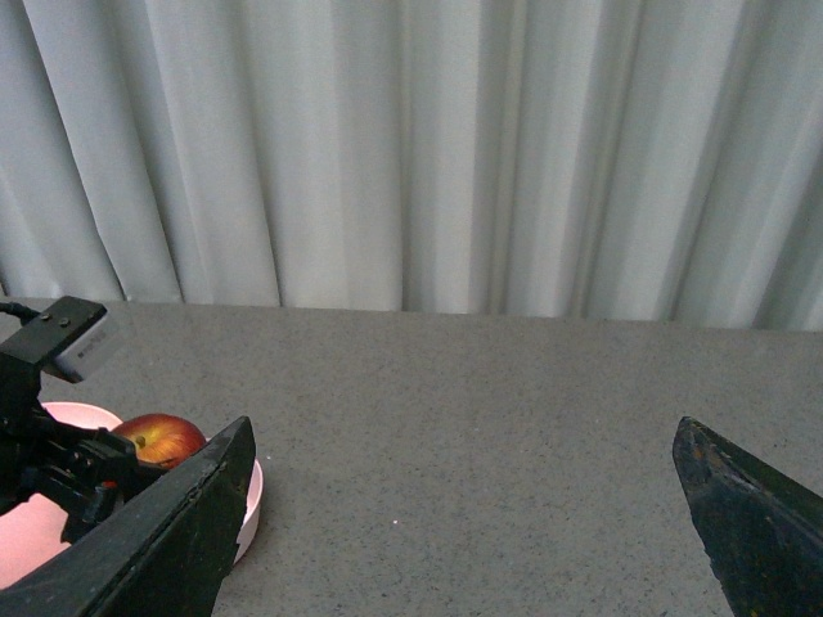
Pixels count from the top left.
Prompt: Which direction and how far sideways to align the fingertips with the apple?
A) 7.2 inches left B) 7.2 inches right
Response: A) 7.2 inches left

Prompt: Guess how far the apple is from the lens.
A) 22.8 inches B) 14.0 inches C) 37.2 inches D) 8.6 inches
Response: B) 14.0 inches

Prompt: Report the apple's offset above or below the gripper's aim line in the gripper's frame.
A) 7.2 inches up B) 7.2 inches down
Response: B) 7.2 inches down

